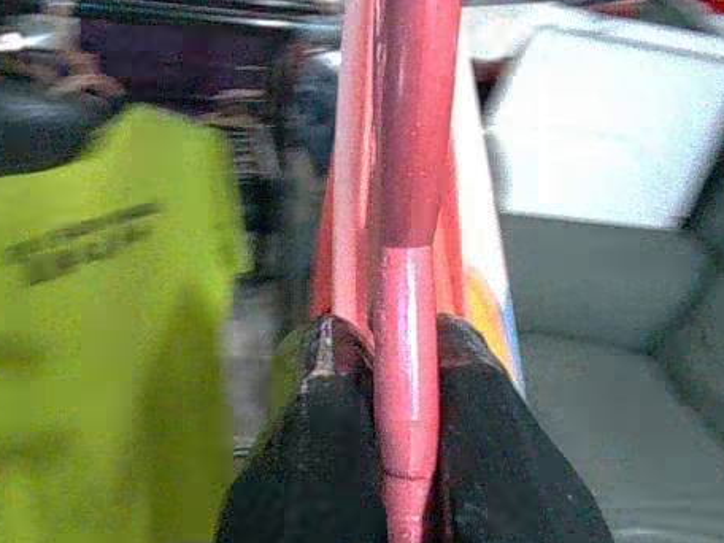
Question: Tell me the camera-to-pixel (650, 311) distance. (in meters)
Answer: About 0.921 metres.

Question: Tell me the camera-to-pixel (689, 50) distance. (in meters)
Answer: About 0.902 metres.

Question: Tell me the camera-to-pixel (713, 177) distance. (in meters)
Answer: About 0.989 metres.

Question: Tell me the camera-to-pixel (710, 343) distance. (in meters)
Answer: About 0.854 metres.

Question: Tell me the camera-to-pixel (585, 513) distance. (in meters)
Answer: About 0.062 metres.

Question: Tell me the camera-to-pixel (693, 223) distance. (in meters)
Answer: About 0.998 metres.

